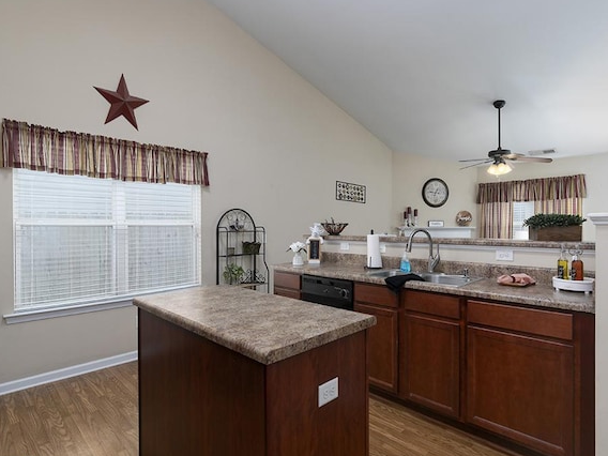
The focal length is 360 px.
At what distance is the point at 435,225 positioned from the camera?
22.3ft

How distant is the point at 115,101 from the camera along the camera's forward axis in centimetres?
337

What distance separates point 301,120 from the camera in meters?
5.11

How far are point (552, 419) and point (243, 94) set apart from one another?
418cm

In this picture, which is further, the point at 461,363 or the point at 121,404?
the point at 121,404

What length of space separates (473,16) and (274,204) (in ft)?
9.50

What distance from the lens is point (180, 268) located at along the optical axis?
392 cm

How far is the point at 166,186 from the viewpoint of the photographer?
3795mm

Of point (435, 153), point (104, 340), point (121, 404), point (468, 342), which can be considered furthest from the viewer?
point (435, 153)

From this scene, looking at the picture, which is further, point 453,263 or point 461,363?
point 453,263

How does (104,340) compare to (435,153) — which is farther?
(435,153)

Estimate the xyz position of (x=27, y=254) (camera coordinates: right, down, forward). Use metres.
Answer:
(-2.28, 0.22, 2.97)

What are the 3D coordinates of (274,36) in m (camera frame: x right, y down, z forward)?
(-0.36, -2.33, 4.39)

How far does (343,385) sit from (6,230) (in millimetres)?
2967

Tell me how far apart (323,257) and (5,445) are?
2741mm

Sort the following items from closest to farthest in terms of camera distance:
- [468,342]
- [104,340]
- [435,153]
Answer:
[468,342]
[104,340]
[435,153]

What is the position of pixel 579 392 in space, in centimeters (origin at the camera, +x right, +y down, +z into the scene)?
(137, 82, 181)

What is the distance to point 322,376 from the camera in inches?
50.1

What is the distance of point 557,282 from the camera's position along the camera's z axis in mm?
2115

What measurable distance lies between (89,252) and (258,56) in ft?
10.1

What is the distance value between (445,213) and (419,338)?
508cm

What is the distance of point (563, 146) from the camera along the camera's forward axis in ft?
18.9

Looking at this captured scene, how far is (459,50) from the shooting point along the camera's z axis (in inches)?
144
